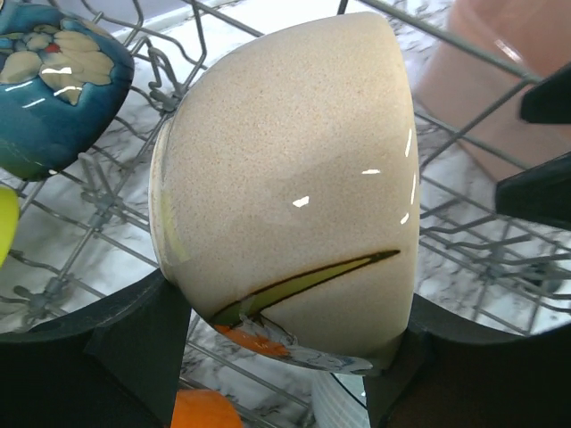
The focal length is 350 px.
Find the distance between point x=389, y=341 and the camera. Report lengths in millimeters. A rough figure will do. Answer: 85
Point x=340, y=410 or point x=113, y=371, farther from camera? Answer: point x=340, y=410
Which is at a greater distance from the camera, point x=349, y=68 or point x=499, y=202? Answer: point x=499, y=202
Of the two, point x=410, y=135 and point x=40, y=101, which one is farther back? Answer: point x=40, y=101
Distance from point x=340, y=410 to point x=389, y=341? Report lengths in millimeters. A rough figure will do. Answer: 117
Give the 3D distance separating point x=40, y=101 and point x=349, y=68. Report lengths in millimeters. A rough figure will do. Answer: 202
